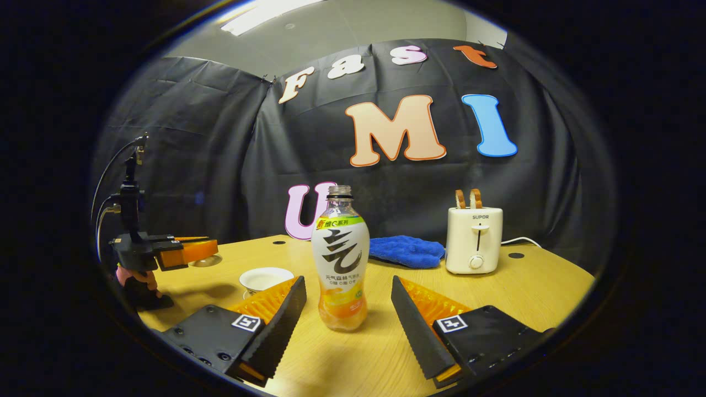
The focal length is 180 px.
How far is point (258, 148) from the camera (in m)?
1.017
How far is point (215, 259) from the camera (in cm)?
23.4
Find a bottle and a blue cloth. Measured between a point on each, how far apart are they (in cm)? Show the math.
Bottle: pixel (339, 235), depth ~ 17.4 cm
Blue cloth: pixel (415, 252), depth ~ 46.9 cm
Gap across the image ~ 22.9 cm
Depth gap = 46.9 - 17.4 = 29.5 cm
Total distance = sqrt(gap across the image**2 + depth gap**2) = sqrt(22.9**2 + 29.5**2) = 37.3 cm
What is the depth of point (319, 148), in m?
0.876
